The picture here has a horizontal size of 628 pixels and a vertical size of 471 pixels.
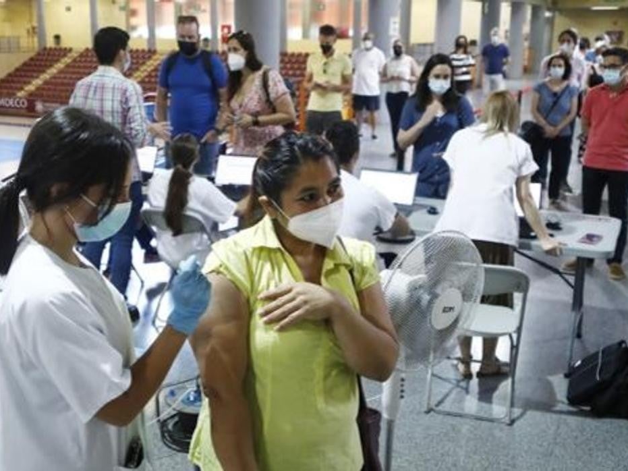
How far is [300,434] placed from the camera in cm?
148

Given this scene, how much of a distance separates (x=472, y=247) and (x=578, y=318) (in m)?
2.12

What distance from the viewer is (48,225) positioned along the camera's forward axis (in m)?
1.42

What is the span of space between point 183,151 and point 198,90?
140 centimetres

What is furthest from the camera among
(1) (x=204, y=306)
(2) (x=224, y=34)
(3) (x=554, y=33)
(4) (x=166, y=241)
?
(3) (x=554, y=33)

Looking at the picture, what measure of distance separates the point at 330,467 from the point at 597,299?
3822 mm

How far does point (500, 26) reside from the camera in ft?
81.5

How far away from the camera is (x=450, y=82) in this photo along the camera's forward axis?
488cm

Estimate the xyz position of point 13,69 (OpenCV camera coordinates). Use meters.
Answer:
(-8.41, -4.65, 21.51)

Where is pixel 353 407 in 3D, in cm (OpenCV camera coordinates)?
(8, 35, 156)

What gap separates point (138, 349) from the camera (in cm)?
357

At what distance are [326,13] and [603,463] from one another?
19727mm

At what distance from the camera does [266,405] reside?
4.83ft

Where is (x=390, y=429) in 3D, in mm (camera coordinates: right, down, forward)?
(206, 519, 2074)

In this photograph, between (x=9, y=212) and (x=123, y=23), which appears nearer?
(x=9, y=212)

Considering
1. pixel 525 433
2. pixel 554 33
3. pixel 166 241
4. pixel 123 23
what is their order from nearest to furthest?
1. pixel 525 433
2. pixel 166 241
3. pixel 123 23
4. pixel 554 33

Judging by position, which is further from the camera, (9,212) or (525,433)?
(525,433)

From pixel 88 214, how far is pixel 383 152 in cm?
872

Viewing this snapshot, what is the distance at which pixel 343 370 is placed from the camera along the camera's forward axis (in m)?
1.51

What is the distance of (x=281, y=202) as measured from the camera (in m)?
1.54

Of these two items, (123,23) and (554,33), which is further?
(554,33)

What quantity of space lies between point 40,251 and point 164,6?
2176 cm

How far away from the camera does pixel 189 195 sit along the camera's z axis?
4.03 m
